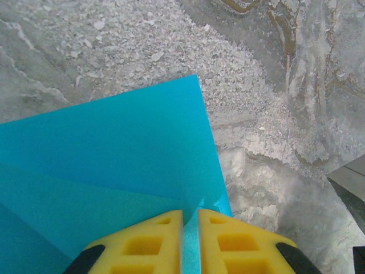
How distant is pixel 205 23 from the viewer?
101 mm

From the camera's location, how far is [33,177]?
0.066 meters

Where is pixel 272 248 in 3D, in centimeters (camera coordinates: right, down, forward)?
(2.4, 3.0, 6.0)

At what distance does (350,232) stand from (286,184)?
0.096 metres

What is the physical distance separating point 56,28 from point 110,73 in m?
0.021

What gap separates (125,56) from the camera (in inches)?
3.24

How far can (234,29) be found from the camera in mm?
109

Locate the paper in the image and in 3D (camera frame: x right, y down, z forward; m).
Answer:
(115,148), at (-0.024, 0.004, 0.078)

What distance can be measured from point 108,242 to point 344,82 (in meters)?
0.189

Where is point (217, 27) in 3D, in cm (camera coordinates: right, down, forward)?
(1.5, -5.1, 10.4)

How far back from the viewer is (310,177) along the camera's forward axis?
145 mm

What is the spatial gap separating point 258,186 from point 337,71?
109 millimetres

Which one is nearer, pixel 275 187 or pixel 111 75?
pixel 111 75

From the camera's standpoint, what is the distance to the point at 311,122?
145 millimetres

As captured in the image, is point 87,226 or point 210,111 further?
point 210,111

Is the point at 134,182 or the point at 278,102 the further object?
the point at 278,102

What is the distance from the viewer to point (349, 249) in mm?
176

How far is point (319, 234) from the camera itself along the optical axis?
0.503ft
